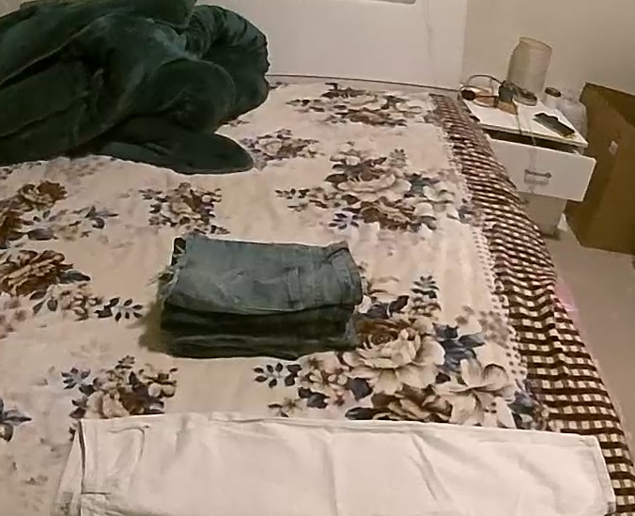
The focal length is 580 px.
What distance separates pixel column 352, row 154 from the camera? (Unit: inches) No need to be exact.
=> About 63 inches.
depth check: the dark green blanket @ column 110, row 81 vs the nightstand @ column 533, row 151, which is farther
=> The nightstand.
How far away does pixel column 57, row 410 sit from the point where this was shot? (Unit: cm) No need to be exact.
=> About 83 centimetres.
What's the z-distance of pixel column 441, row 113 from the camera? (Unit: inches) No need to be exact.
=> About 76 inches.
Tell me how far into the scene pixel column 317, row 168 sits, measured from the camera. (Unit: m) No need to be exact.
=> About 1.51 metres.
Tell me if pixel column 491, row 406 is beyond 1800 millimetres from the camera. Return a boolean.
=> False
